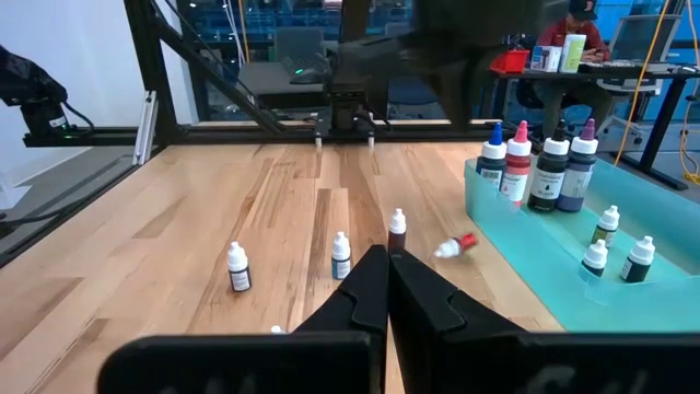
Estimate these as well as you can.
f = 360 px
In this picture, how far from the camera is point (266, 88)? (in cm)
about 99.3cm

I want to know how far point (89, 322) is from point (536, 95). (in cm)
about 287.7cm

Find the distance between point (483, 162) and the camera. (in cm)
about 42.7cm

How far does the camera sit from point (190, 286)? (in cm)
about 34.0cm

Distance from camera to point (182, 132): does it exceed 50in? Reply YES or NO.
NO

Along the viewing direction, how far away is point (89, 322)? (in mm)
about 297mm

